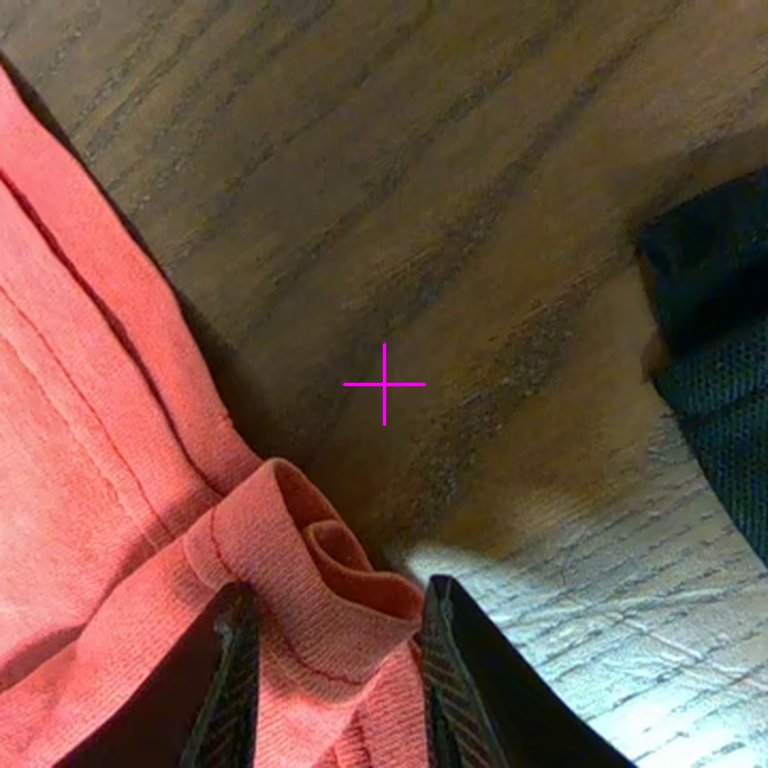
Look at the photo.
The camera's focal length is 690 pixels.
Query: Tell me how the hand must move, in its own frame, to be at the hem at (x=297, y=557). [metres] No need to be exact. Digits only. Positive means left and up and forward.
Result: 0.01, 0.01, 0.01
